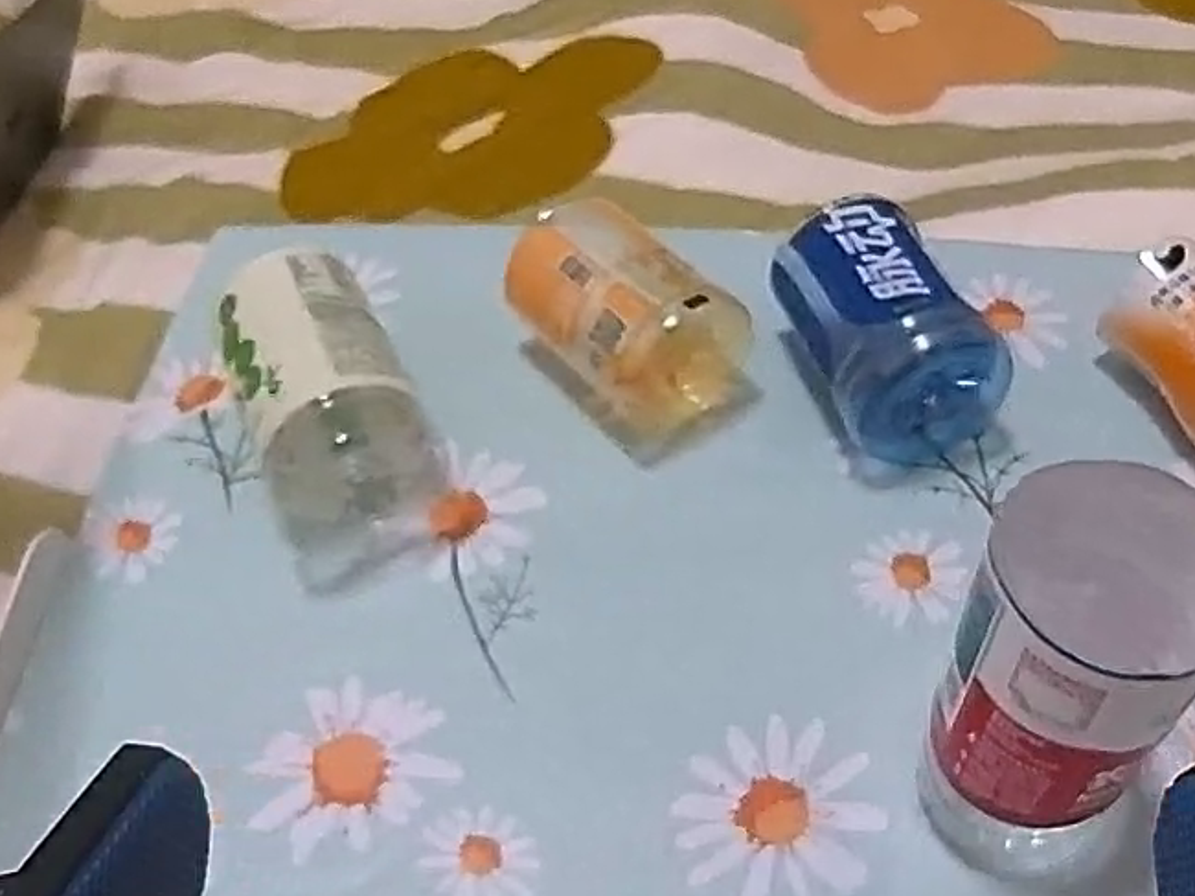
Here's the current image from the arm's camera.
Suppose a coordinate system puts the green-label cup at pixel (330, 416) at a lower x than the red-label cup at pixel (1083, 692). Toward which image side, left or right, does x increase?
=> right
To help someone find the green-label cup at pixel (330, 416), should I tell them to look right of the blue cup at pixel (890, 333) in the image?
=> no
With focus locked on the red-label cup at pixel (1083, 692), does the yellow cup at pixel (633, 324) sit in front of the focus or behind the focus?
=> behind the focus
Should a centred tool travel away from or towards the left side of the frame to grab the red-label cup at pixel (1083, 692)?
=> away from
If rows were numbered upward starting from the bottom edge, which of the green-label cup at pixel (330, 416) or the red-label cup at pixel (1083, 692) would be in a lower-numbered row?
=> the red-label cup
In standard image coordinates, where y grows downward, which of the blue cup at pixel (890, 333) or the red-label cup at pixel (1083, 692) has the smaller y value?
=> the blue cup
